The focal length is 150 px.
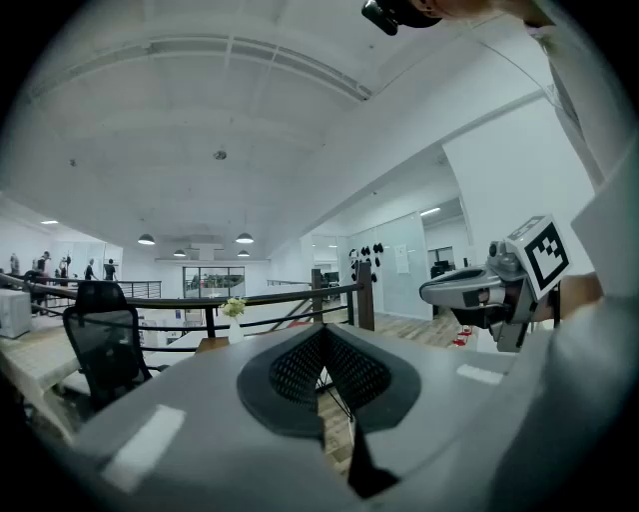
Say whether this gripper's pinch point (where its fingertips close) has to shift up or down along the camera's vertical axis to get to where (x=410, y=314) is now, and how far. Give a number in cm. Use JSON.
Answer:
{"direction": "down", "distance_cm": 139.0}

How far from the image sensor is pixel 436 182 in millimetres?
2507

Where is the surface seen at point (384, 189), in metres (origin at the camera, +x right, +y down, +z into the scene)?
(1.504, -1.492, 3.261)

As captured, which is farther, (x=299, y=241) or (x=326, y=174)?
(x=299, y=241)

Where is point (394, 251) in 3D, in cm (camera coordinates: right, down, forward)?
(180.8, -1.8, 348.4)

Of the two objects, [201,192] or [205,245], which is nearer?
[201,192]

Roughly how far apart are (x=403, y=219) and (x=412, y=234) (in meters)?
0.44

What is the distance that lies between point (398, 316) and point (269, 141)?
15.541ft

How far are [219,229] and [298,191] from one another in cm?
375.9

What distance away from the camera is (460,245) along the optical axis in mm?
4081

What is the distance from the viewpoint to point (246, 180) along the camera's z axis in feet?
10.72

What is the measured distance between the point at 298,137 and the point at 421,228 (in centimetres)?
310.4

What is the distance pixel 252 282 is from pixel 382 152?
6.29 meters

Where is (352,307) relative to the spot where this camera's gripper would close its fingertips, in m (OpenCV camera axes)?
(0.359, 0.594, 1.565)

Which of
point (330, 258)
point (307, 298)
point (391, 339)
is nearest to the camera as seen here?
point (391, 339)

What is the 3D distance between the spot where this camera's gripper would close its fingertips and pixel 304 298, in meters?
1.35

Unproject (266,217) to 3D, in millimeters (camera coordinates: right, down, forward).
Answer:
(-1977, -1240, 5093)

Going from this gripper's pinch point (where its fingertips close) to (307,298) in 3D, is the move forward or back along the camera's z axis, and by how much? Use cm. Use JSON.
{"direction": "forward", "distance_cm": 129.9}

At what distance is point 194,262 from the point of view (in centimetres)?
530.7

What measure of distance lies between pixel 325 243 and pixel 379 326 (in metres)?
2.84

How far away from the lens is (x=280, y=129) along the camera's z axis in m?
2.16

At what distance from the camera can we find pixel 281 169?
3179 millimetres

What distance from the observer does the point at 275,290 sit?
277.8 centimetres

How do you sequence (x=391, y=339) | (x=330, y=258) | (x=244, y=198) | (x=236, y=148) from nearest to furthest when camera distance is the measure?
(x=391, y=339) → (x=236, y=148) → (x=244, y=198) → (x=330, y=258)

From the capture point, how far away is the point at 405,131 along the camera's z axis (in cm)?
114.2

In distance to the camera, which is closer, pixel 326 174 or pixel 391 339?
pixel 391 339

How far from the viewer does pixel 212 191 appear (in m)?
3.28
